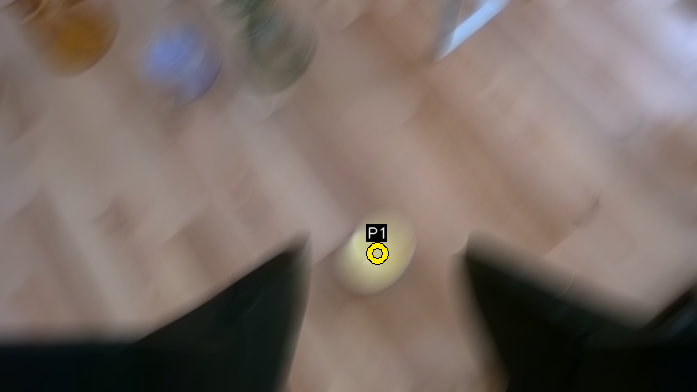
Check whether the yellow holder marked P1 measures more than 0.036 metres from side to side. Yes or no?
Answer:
Yes
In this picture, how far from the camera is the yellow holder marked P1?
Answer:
0.276 metres
